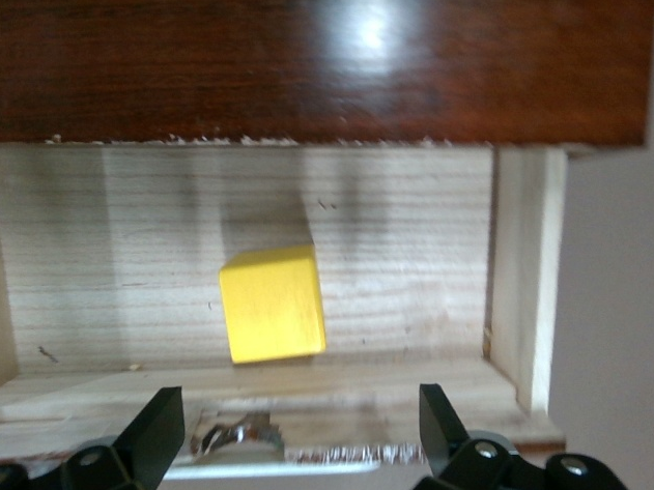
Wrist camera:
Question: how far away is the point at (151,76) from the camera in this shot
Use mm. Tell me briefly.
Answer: The point at (151,76) appears at a camera distance of 151mm.

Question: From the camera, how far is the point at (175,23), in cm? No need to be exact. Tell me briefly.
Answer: The point at (175,23) lies at roughly 15cm from the camera.

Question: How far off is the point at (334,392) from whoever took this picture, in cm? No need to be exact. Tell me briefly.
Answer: The range from the camera to the point at (334,392) is 23cm.

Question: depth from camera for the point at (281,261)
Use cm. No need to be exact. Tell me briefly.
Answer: The point at (281,261) sits 20cm from the camera.

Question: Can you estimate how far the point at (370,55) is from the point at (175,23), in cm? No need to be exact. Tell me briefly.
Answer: The Euclidean distance from the point at (175,23) to the point at (370,55) measures 7cm.

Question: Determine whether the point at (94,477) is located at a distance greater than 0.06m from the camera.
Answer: Yes

